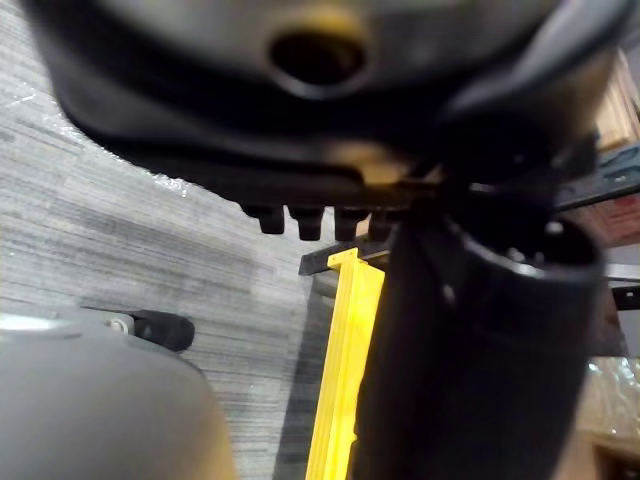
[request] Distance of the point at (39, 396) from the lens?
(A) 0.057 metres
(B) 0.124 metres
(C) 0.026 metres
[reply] B
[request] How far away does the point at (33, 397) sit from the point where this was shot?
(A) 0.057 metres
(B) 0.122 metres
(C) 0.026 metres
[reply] B
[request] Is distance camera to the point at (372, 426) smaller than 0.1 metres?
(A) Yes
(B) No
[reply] A
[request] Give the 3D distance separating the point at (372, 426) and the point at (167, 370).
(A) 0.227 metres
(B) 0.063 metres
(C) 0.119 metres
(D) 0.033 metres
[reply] C
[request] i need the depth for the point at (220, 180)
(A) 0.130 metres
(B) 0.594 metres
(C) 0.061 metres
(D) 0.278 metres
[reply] C
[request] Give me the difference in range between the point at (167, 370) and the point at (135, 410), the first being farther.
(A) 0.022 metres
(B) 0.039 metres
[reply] B
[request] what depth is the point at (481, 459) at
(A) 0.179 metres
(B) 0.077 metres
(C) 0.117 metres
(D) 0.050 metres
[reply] D
